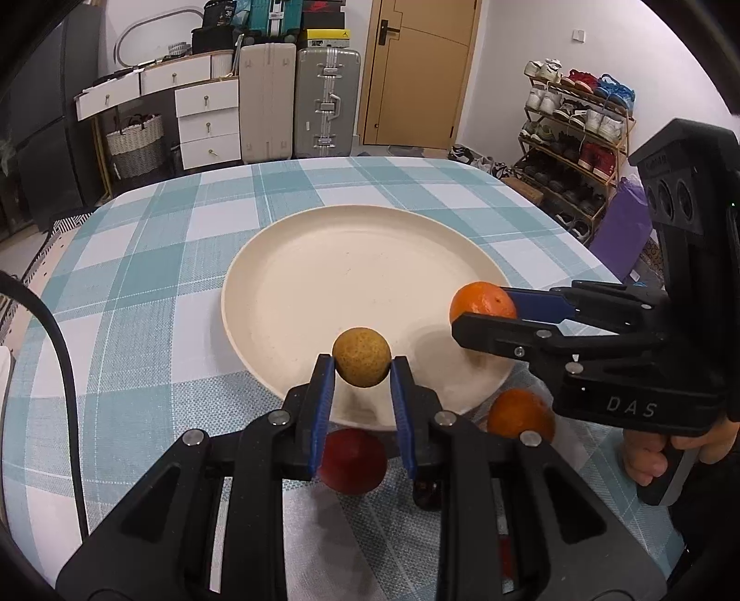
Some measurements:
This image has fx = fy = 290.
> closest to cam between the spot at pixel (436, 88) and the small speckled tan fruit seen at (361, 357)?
The small speckled tan fruit seen at (361, 357)
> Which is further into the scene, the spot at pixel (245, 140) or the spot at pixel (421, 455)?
The spot at pixel (245, 140)
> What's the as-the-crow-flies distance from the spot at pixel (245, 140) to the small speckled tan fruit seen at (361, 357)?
About 79.7 inches
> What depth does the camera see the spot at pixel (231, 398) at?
About 6.1 inches
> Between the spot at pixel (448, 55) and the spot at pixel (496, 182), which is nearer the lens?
The spot at pixel (496, 182)
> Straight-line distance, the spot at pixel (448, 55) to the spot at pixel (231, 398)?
About 127.7 inches
